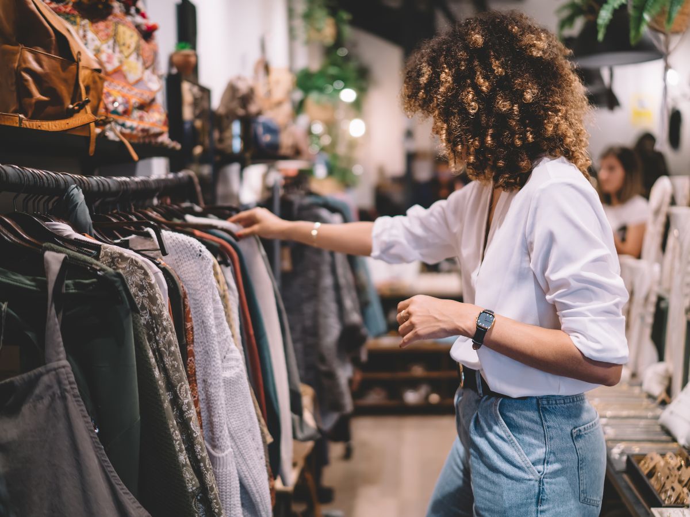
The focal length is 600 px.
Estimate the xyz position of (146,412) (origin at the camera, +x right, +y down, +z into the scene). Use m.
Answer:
(-0.35, 0.27, 1.07)

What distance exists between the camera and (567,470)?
4.18 ft

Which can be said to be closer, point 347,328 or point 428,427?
point 347,328

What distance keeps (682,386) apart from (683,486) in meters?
0.62

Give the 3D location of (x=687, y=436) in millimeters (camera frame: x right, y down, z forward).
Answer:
(978, 507, 1721)

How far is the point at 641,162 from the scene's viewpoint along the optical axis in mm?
3658

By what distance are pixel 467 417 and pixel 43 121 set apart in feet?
3.63

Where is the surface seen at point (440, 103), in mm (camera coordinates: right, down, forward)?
(209, -341, 1324)

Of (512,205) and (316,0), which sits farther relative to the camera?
(316,0)

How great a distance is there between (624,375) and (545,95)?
1.68 meters

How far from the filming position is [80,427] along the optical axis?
0.92 meters

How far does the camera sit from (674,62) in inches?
166

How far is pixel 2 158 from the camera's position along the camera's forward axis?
1.45 meters

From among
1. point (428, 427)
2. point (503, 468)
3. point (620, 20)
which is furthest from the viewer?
point (428, 427)

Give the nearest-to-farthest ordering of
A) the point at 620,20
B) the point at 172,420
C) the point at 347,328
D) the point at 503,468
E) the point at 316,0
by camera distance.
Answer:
1. the point at 172,420
2. the point at 503,468
3. the point at 620,20
4. the point at 347,328
5. the point at 316,0

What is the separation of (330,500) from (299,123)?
2518 mm

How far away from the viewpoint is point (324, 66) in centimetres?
604

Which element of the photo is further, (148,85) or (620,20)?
(620,20)

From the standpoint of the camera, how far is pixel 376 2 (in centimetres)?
785

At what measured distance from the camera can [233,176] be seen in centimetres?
307

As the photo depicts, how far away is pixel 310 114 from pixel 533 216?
4625mm

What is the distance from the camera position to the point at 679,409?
183 cm

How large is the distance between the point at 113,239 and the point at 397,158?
7327 mm
